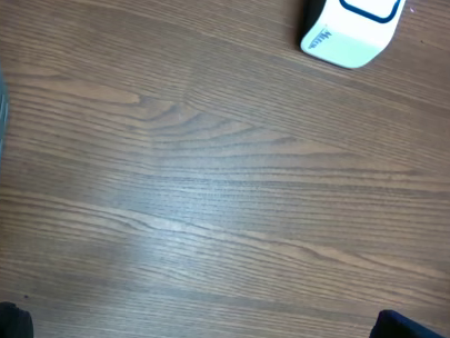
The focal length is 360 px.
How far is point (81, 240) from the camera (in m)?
0.357
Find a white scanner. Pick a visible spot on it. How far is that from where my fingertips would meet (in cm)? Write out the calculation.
Where the fingertips would meet: pixel (195, 325), depth ~ 9.5 cm
White scanner: pixel (350, 22), depth ~ 38.1 cm
Ahead = object depth - fingertip depth = 38.1 - 9.5 = 28.6 cm
Right of the fingertips ~ 16.2 cm
Down from the fingertips ~ -22.0 cm
Distance = sqrt(ahead**2 + right**2 + down**2) = sqrt(28.6**2 + 16.2**2 + (-22.0)**2) = 39.6 cm
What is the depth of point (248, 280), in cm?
39.8
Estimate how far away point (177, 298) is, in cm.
37.7
